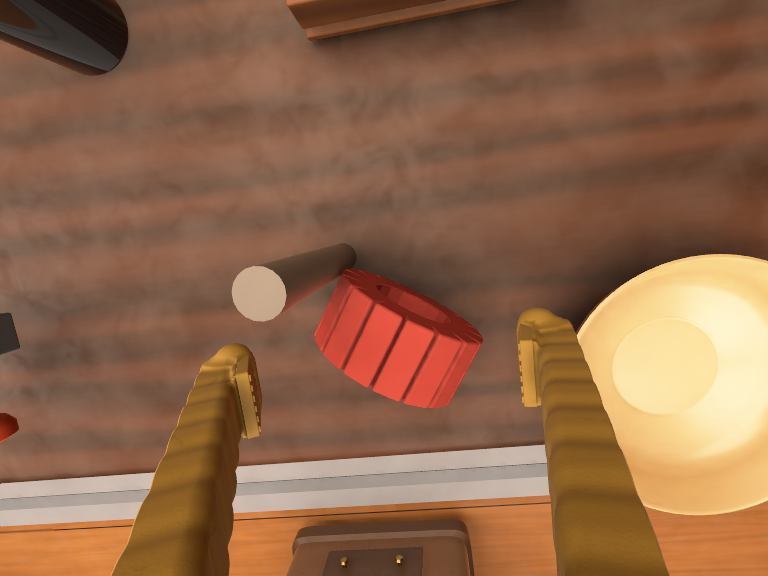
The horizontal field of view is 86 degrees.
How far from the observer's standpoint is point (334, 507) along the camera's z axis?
1272 millimetres

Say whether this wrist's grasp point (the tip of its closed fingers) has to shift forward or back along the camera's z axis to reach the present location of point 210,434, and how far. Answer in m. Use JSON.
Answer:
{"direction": "back", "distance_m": 0.091}

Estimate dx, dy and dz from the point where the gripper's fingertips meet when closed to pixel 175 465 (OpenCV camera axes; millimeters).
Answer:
(-63, 12, -109)

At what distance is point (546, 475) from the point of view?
3.808ft

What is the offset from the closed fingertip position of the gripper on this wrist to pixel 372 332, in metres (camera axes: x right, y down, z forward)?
(-0.009, -0.013, 0.018)

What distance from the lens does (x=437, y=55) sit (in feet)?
1.047

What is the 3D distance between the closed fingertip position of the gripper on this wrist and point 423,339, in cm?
2.7

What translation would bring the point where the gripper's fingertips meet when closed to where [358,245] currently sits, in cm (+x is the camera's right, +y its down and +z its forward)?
(-2.3, -7.6, 11.9)

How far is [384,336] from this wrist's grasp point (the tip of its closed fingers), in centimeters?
1.9

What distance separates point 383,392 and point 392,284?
10.1 centimetres

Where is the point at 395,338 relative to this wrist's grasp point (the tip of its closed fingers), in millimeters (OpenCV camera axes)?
(5, -10, 20)

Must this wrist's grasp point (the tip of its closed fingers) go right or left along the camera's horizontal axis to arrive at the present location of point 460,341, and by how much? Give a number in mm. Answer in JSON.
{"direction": "right", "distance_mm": 45}

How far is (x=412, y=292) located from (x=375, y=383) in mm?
103

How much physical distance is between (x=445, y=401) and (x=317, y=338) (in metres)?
0.095

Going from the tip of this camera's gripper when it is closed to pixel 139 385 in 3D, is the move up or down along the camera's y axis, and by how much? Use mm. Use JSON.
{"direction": "down", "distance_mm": 52}

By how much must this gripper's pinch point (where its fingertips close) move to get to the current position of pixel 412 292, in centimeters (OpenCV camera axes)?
(2.1, -3.7, 10.3)

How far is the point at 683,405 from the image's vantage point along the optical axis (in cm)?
33.6

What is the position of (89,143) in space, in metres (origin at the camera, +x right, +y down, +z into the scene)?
(-0.255, -0.125, 0.358)

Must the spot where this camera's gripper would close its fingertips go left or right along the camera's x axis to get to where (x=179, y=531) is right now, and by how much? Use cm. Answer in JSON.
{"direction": "left", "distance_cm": 4.9}

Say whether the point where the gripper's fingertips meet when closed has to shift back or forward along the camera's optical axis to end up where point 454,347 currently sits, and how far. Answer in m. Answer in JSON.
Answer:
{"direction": "forward", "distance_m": 0.021}
